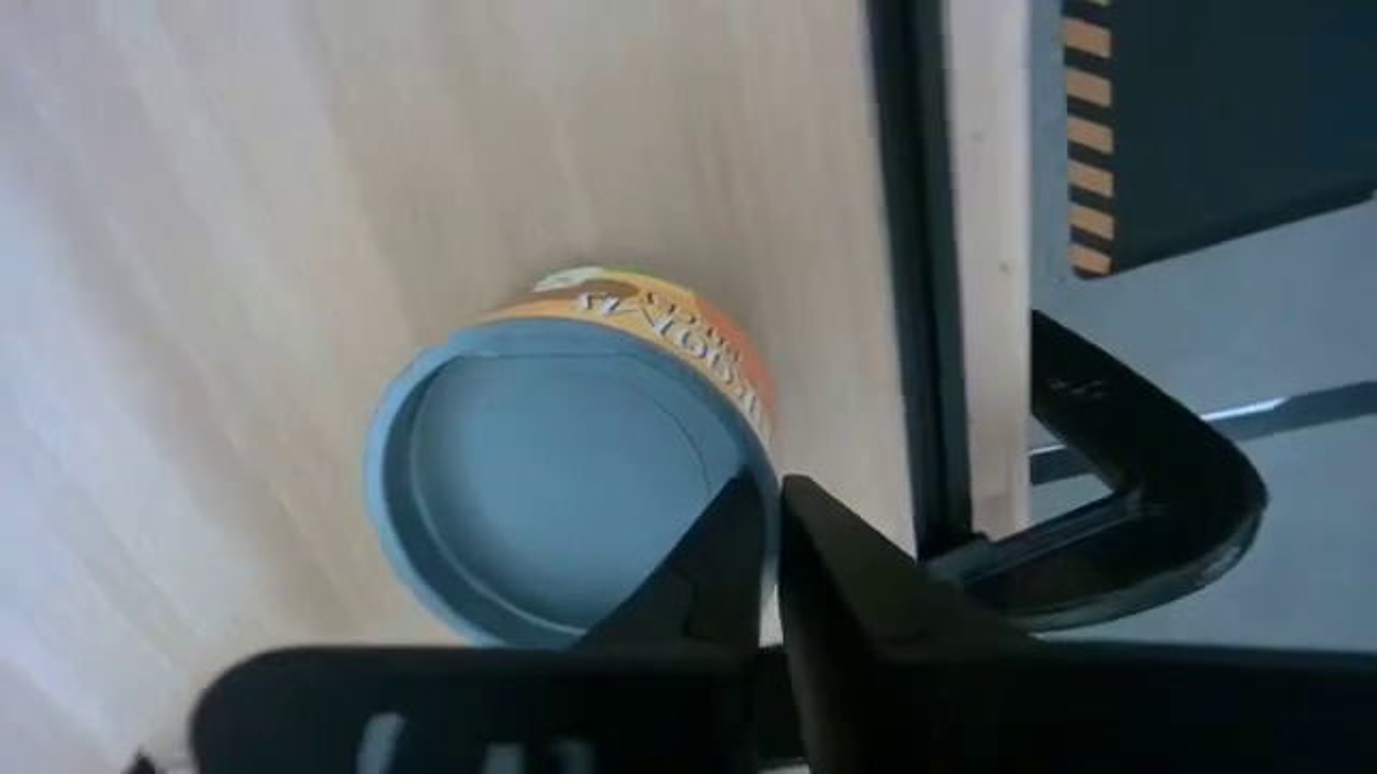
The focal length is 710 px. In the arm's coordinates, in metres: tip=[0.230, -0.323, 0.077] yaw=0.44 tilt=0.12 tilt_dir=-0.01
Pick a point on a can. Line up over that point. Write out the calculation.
Can: pixel (571, 484)
Going straight down, the gripper lands at: (724, 406)
Offset right in the image: about -0.029 m
Offset up in the image: about -0.001 m
Image right, in the arm's axes = (cos(yaw), sin(yaw)) = (cos(0.44), sin(0.44)) = (0.905, 0.426)
Image up, in the arm's axes = (-sin(yaw), cos(yaw)) = (-0.426, 0.905)
Move = offset right * image right + offset up * image up = -0.029 * (0.905, 0.426) + (-0.001) * (-0.426, 0.905) = (-0.026, -0.013) m
Goal = tip + move = (0.230, -0.323) + (-0.026, -0.013) = (0.204, -0.336) m
Length of the move = sqrt((-0.026)^2 + (-0.013)^2) = 0.029 m
Lined up to begin with (within 0.02 m)? 0.029 >= 0.02, so no
